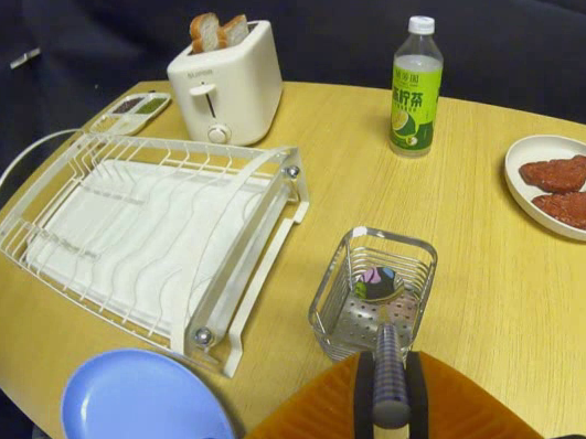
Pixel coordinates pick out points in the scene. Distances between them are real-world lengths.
measured distance point column 289, row 18 to point column 499, row 244: 586 millimetres.
point column 328, row 408 depth: 98 millimetres.
direct distance point column 216, row 365–point column 352, row 363: 208 millimetres.
which nearer point column 289, row 18 vs point column 499, row 244: Point column 499, row 244.
point column 352, row 363/point column 188, row 209 closer to camera: Point column 352, row 363.
depth of point column 216, row 365: 296 millimetres.
point column 248, row 236 depth value: 317 millimetres.
